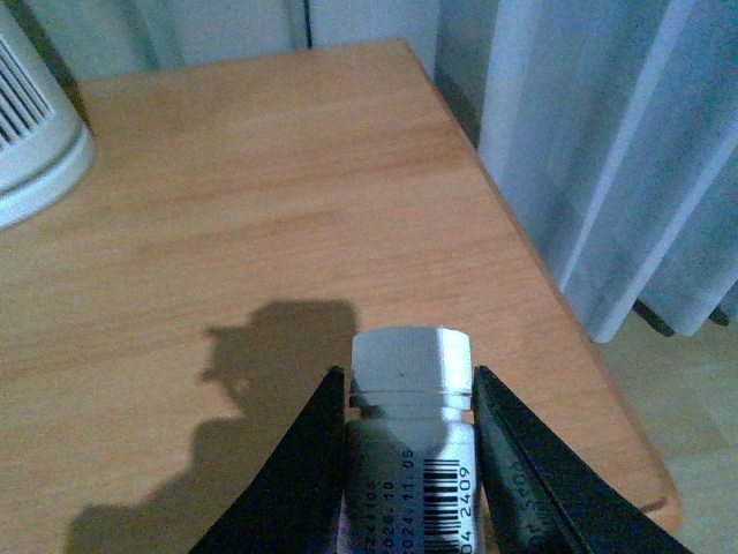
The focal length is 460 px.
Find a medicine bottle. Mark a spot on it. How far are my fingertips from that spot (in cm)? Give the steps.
Where the fingertips would meet: pixel (405, 385), depth ≈ 10.0 cm
Medicine bottle: pixel (411, 493), depth ≈ 7.9 cm
Forward = object depth − fingertip depth = 7.9 − 10.0 = -2.1 cm
Right of the fingertips ≈ -0.1 cm
Down from the fingertips ≈ 1.4 cm
Distance = √(forward² + right² + down²) = √((-2.1)² + (-0.1)² + 1.4²) = 2.5 cm
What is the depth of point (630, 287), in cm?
64.0
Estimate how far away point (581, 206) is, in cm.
50.4
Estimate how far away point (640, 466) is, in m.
0.166
